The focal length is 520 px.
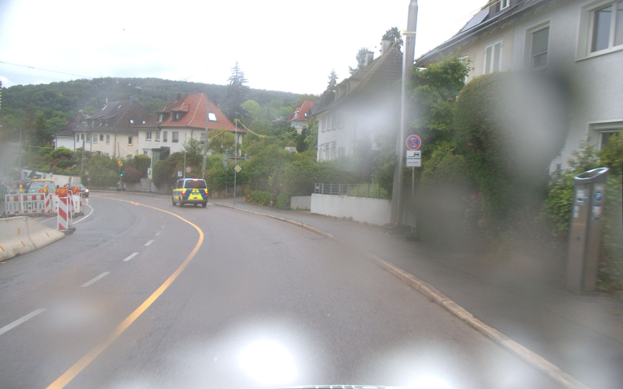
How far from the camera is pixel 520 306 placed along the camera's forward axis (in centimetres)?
650

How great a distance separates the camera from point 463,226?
13.0 m

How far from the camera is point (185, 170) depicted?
169ft

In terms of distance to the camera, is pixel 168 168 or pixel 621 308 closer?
pixel 621 308

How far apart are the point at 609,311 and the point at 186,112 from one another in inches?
2779

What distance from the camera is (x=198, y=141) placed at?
59544 millimetres

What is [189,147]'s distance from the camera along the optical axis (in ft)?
196

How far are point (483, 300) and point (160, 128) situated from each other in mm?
71993

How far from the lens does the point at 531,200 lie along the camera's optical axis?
999cm

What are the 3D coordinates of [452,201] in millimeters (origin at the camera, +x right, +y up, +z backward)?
(3496, -239, -13517)

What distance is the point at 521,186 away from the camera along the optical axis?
10.4 m

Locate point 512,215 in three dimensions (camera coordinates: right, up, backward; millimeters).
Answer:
(3987, -458, -10674)

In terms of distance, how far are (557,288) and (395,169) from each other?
991 cm

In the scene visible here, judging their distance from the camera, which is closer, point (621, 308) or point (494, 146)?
point (621, 308)

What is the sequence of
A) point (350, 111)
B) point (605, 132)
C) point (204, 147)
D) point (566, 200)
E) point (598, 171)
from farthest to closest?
point (204, 147) → point (350, 111) → point (605, 132) → point (566, 200) → point (598, 171)

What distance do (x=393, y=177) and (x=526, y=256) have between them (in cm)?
895

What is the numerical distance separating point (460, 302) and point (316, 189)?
22.2 m

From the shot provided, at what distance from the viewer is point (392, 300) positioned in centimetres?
728

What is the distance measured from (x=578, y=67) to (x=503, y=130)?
15.6 ft

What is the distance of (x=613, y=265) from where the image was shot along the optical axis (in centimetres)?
773

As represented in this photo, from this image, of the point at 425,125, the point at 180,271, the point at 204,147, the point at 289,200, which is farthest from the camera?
the point at 204,147

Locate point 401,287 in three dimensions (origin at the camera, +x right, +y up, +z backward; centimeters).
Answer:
(133, -145, -827)

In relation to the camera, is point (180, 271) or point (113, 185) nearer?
point (180, 271)
